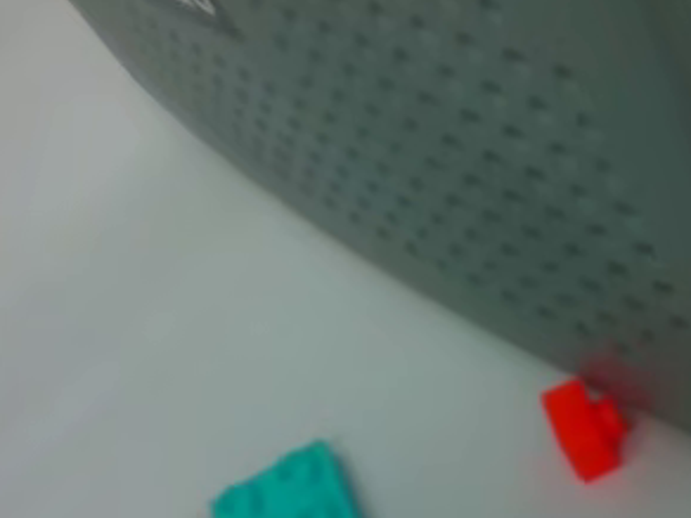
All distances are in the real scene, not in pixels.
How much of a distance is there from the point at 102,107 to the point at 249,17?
213 millimetres

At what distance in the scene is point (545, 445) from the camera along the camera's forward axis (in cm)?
31.6

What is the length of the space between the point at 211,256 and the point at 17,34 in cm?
16.6

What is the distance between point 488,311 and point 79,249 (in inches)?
6.65

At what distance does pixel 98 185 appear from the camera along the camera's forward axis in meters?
0.46

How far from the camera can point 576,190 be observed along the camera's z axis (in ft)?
0.75

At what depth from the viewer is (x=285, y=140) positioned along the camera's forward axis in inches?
12.87

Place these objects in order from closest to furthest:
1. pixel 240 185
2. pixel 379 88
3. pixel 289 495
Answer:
pixel 379 88 → pixel 289 495 → pixel 240 185

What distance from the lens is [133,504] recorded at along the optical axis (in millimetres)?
364

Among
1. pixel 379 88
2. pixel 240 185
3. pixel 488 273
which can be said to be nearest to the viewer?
pixel 379 88

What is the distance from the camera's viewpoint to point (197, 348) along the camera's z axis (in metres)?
0.39

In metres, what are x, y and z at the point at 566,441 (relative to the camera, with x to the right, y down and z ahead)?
(0.047, 0.039, 0.301)

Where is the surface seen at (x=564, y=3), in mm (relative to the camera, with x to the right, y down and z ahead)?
(28, -33, 186)

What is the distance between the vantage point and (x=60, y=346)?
416 millimetres

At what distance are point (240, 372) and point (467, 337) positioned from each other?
0.07 meters

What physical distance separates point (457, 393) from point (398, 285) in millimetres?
42

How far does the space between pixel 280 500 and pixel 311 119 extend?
0.09m

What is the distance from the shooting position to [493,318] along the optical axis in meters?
0.32

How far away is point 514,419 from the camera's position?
0.33m

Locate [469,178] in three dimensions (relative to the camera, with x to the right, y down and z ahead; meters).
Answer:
(0.022, -0.014, 0.257)

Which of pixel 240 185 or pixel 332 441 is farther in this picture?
pixel 240 185

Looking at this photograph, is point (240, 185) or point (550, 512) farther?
point (240, 185)
